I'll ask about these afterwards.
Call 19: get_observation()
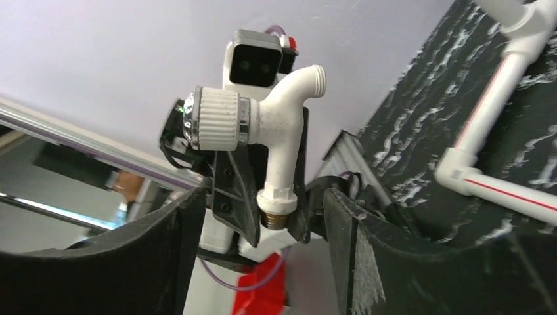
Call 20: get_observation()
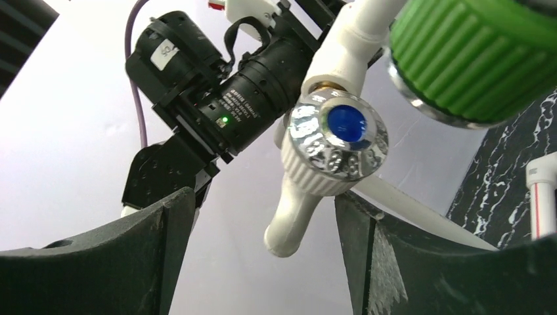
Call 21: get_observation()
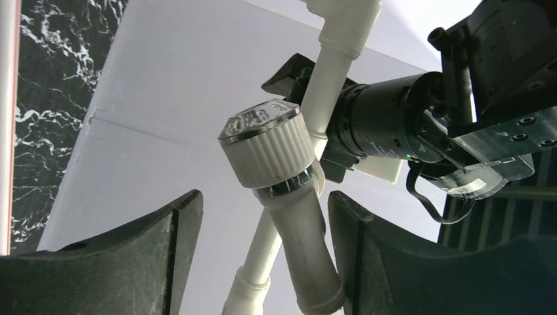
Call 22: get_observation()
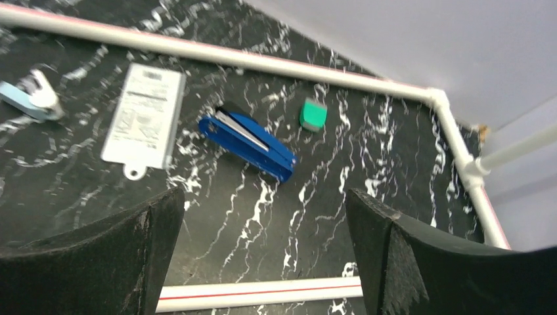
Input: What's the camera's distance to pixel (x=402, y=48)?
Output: 60.0 centimetres
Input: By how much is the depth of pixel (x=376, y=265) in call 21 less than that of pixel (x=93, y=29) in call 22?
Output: 35.0 centimetres
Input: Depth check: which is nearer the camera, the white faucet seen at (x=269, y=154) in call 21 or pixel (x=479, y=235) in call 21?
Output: The white faucet seen at (x=269, y=154) in call 21
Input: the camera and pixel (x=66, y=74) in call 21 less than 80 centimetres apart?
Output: Yep
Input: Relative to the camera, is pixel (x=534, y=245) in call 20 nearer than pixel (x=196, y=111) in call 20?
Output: Yep
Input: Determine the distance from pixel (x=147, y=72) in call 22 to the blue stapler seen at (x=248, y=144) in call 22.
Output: 20.1 centimetres
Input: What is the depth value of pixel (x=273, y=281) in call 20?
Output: 62.8 centimetres
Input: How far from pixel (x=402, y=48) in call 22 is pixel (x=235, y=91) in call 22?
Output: 37.6 centimetres
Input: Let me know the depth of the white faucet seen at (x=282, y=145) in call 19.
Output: 17.6 centimetres
